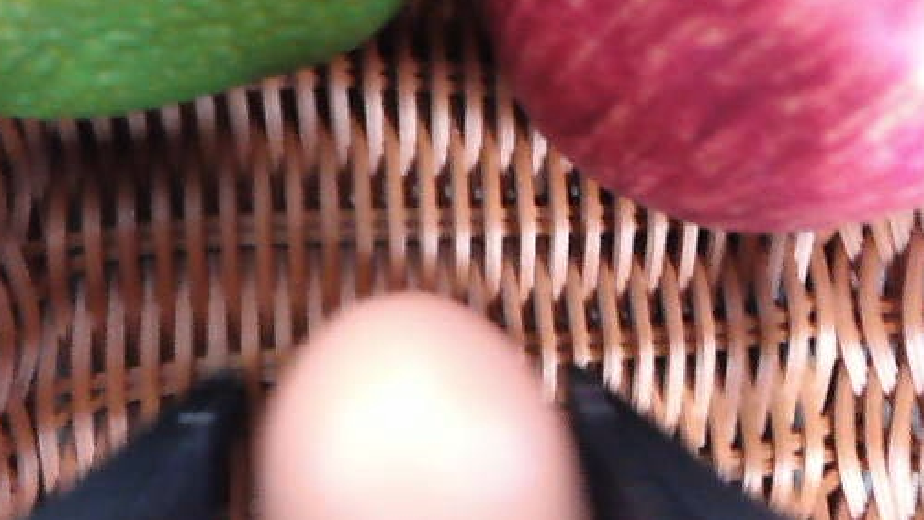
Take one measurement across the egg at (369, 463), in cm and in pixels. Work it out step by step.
Real size ~ 4.1 cm
Edge pixels: (256, 463), (577, 463)
Size in pixels = 577 - 256 = 321 px
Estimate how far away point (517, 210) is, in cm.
13.6
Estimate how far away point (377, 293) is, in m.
0.135
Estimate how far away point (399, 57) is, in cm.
13.4
